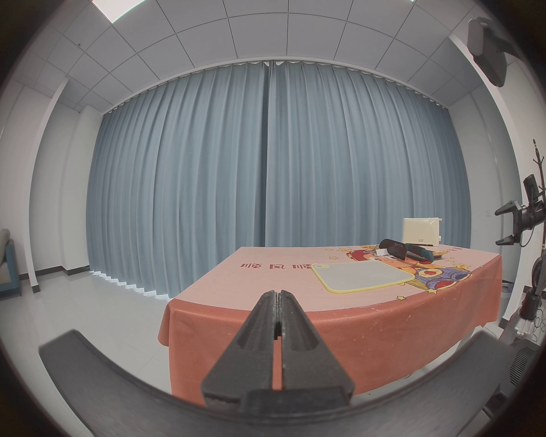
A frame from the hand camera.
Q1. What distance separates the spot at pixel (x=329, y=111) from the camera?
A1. 49.3in.

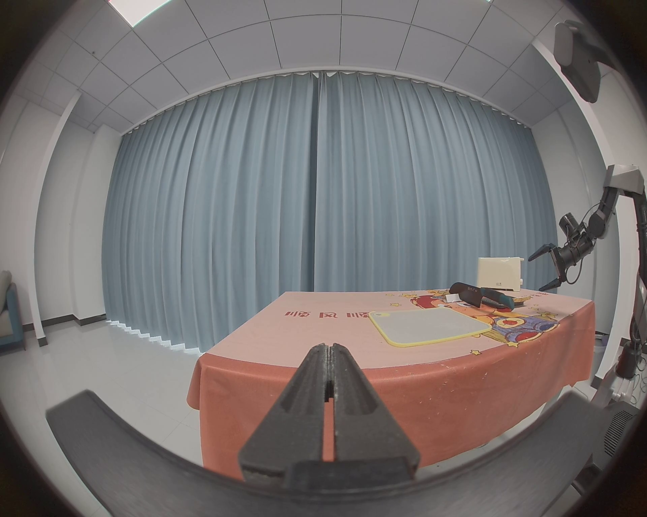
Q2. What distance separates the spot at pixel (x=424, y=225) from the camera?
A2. 49.3in.

